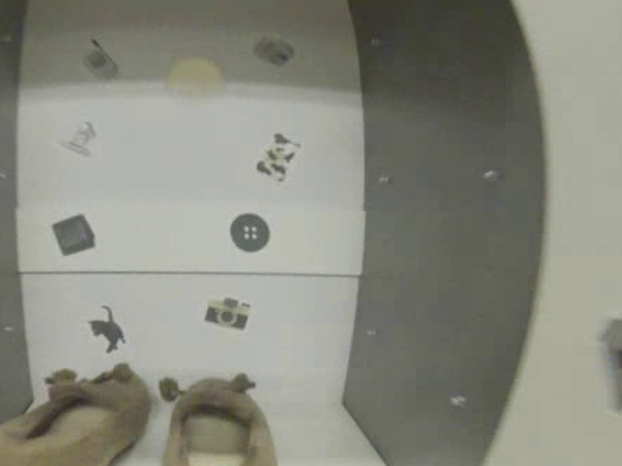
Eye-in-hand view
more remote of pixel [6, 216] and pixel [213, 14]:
pixel [213, 14]
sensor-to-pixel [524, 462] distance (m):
0.20
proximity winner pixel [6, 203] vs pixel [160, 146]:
pixel [6, 203]
